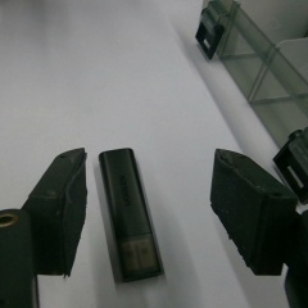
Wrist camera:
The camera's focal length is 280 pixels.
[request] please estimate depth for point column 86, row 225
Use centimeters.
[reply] 12.6 centimeters
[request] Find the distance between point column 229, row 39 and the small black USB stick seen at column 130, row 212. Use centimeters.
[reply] 13.4 centimeters
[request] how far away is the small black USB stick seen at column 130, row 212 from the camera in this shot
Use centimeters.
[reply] 12.3 centimeters
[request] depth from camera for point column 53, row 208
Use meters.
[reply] 0.066 meters
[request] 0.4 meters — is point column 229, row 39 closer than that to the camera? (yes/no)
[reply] yes
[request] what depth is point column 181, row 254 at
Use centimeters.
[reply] 12.3 centimeters
